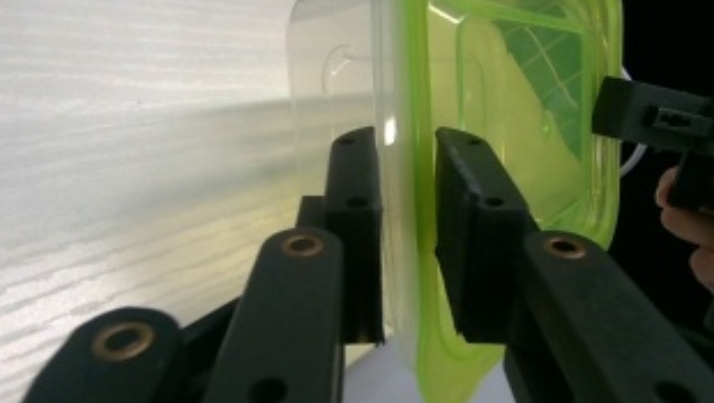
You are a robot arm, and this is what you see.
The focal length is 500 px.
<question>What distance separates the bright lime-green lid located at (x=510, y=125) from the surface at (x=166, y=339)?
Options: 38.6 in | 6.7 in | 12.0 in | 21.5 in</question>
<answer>6.7 in</answer>
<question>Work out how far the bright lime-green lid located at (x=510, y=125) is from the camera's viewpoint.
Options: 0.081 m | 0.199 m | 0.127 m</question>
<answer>0.199 m</answer>
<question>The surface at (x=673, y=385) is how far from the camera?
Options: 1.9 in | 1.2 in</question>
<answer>1.9 in</answer>
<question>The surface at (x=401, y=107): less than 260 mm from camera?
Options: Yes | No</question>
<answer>Yes</answer>
